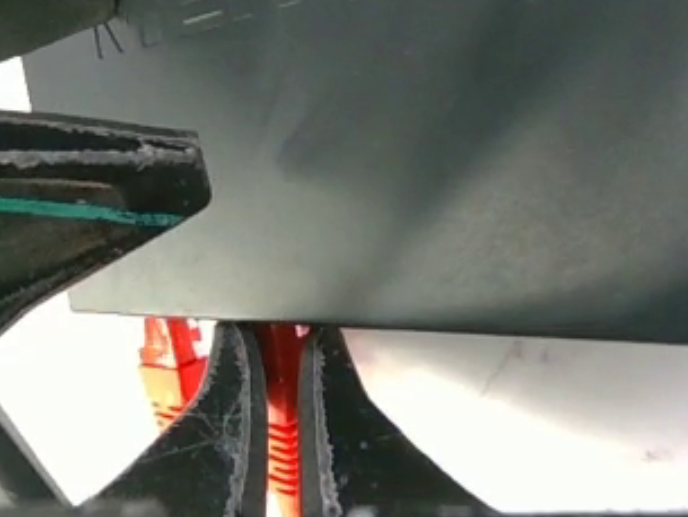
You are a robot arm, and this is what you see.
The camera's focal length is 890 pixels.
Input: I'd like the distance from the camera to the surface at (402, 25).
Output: 4.0 inches.
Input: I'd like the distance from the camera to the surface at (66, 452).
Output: 9.2 inches.
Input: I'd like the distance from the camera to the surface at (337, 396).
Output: 4.3 inches.
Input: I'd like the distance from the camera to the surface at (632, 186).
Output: 3.4 inches.
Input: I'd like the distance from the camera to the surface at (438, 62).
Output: 3.9 inches.
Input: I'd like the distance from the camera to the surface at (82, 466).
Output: 9.0 inches.
